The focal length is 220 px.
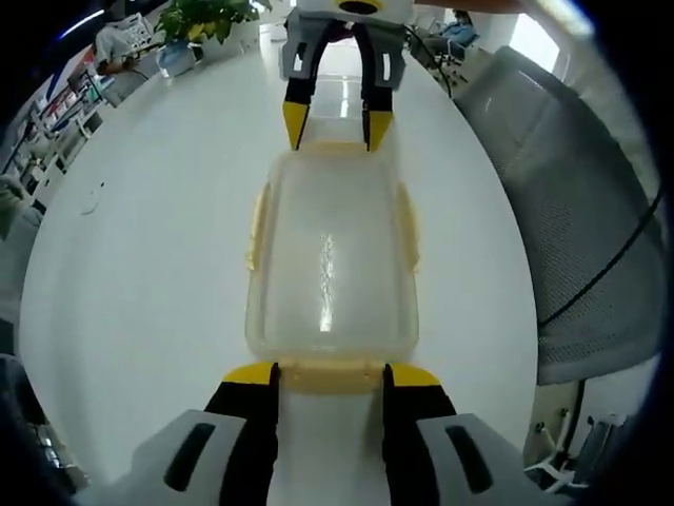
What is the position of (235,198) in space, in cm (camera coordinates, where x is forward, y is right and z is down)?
(18.0, -8.8, -5.5)

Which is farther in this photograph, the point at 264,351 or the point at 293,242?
the point at 293,242

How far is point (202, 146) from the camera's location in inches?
8.43

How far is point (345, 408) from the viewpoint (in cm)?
12.0

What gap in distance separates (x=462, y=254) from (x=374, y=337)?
100 millimetres

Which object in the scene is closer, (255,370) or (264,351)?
(255,370)

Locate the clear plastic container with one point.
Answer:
(332, 264)

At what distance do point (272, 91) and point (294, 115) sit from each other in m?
0.199

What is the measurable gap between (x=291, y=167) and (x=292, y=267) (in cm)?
9.9

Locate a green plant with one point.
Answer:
[205, 16]

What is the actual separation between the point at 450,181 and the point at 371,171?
8.2 cm

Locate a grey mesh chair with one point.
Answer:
(569, 211)

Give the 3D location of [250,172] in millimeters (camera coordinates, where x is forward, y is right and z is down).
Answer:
(192, -81, -85)

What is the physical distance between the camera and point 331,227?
0.168 metres

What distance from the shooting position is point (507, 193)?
0.213 m

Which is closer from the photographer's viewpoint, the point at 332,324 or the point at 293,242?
the point at 332,324

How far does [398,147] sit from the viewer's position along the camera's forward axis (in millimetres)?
207

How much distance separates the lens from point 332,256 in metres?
0.159

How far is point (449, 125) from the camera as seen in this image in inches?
9.22

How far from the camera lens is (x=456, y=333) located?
138 millimetres
